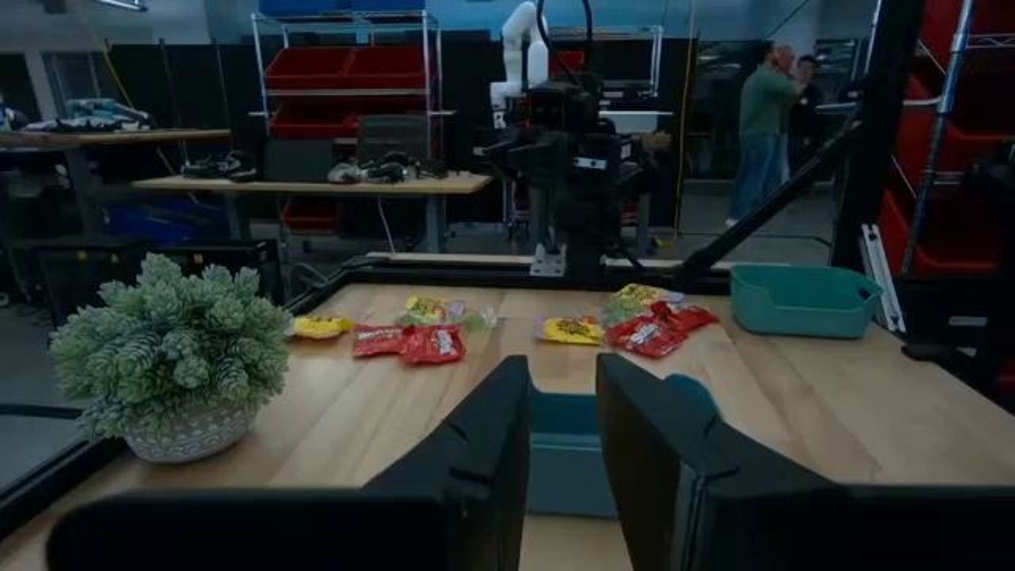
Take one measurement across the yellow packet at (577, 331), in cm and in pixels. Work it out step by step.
Real span ≈ 7.2 cm
Opposite edges: (541, 329), (603, 333)
Span in pixels = √((603 − 541)² + (333 − 329)²) = 62 px
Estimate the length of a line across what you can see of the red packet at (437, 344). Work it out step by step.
Real span ≈ 6.2 cm
Opposite edges: (405, 344), (462, 344)
Span in pixels = 462 − 405 = 57 px
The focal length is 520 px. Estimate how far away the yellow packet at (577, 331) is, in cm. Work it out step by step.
Depth = focal length × real span / span in pixels = 520 × 7.2 / 62 = 60.4 cm
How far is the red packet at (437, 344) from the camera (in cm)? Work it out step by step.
Depth = focal length × real span / span in pixels = 520 × 6.2 / 57 = 56.6 cm
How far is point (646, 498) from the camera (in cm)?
7.7
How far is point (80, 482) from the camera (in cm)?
35.6
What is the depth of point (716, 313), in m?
0.665
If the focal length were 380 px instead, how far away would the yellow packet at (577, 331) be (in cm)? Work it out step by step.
Depth = focal length × real span / span in pixels = 380 × 7.2 / 62 = 44.1 cm
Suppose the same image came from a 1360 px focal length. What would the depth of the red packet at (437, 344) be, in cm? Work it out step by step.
Depth = focal length × real span / span in pixels = 1360 × 6.2 / 57 = 147.9 cm
